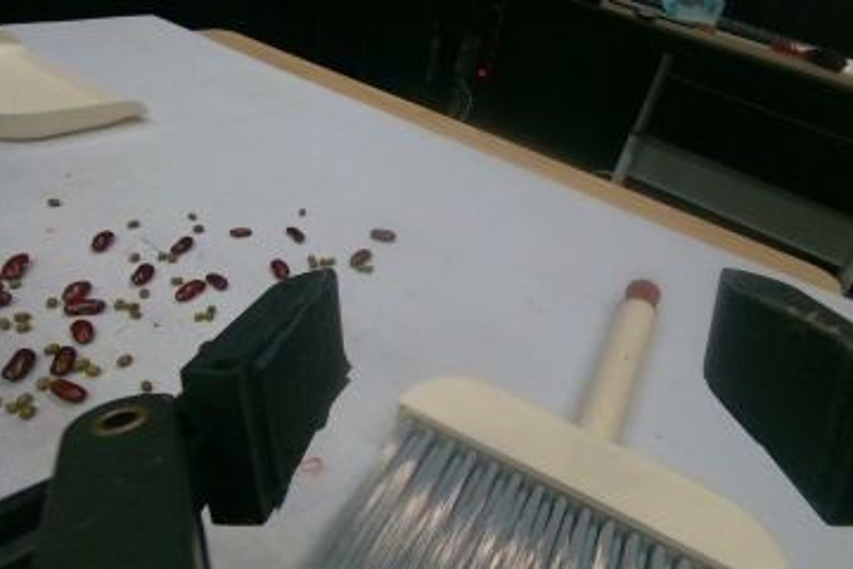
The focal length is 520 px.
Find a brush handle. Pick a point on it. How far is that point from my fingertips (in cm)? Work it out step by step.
Where the fingertips would meet: at (525, 314), depth ≈ 11.2 cm
Brush handle: at (631, 335), depth ≈ 30.1 cm
Ahead = object depth − fingertip depth = 30.1 − 11.2 = 18.9 cm
Right of the fingertips ≈ 7.7 cm
Down from the fingertips ≈ 2.3 cm
Total distance = √(ahead² + right² + down²) = √(18.9² + 7.7² + 2.3²) = 20.5 cm
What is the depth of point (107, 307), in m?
0.245
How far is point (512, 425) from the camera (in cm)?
21.5
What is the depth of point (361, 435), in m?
0.222
